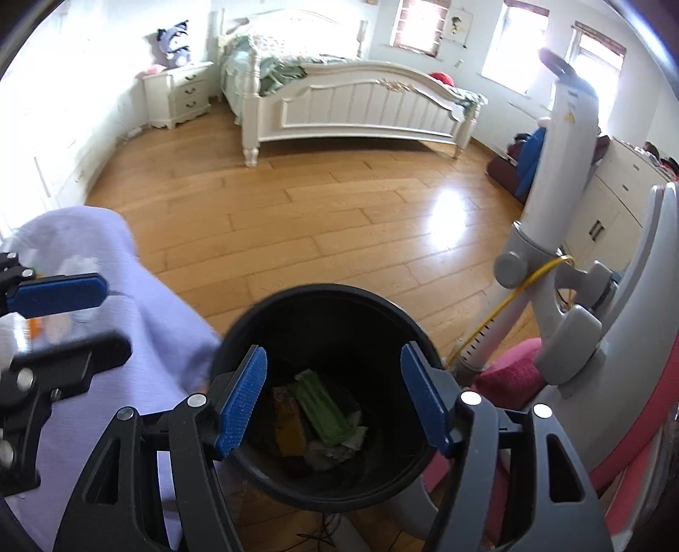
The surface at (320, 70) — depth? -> ~102.7 centimeters
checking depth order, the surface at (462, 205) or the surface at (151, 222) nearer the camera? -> the surface at (151, 222)
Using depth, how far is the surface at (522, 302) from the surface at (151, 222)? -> ~129.7 centimeters
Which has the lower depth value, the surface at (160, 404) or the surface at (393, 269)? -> the surface at (160, 404)
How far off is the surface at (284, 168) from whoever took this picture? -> ~132.9 centimeters
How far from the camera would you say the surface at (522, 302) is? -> ~30.6 centimeters
